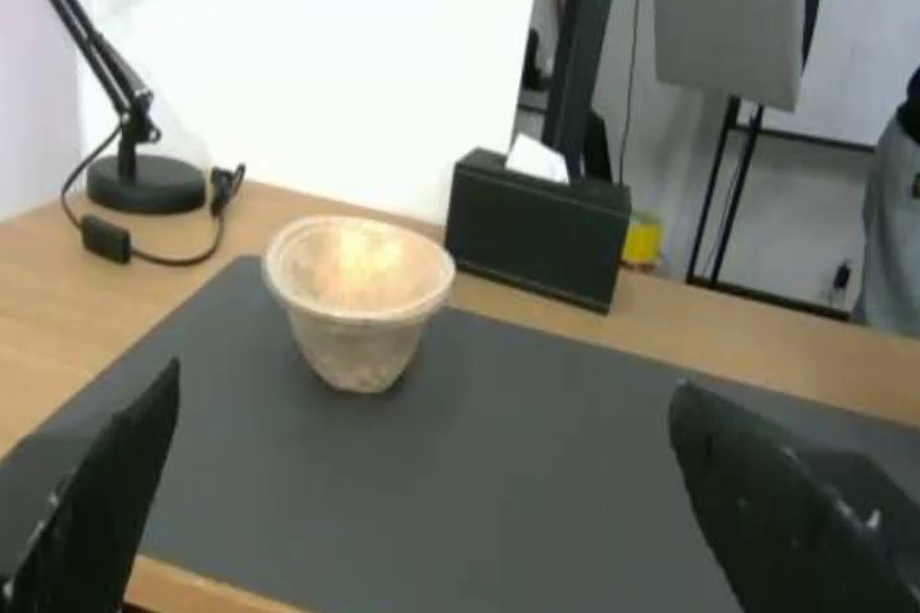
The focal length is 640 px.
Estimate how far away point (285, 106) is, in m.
0.935
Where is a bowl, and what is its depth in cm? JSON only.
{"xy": [358, 286], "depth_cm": 57.3}
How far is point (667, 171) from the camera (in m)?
2.917
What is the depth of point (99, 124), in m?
1.024
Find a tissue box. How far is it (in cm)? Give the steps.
Location: (533, 234)
Opposite edges: (449, 206), (621, 251)
Span in the image = √((621 - 449)² + (251 - 206)²) = 178 px
Actual span ≈ 19.4 cm
Depth = focal length · actual span / span in the image = 640 · 19.4 / 178 = 69.8 cm
